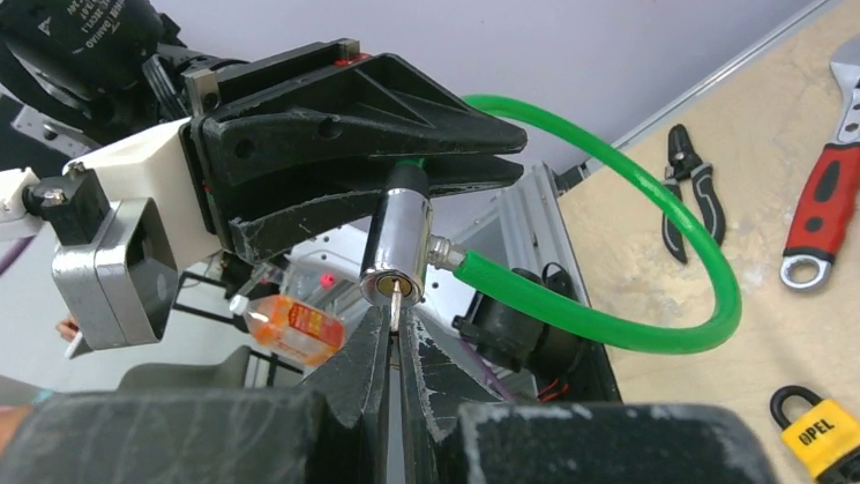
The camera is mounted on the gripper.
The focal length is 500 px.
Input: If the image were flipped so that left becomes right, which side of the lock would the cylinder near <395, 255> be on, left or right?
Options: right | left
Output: right
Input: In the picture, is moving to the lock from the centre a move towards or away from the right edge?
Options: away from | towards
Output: towards
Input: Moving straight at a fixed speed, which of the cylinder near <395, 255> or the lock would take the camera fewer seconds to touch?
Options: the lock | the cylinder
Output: the cylinder
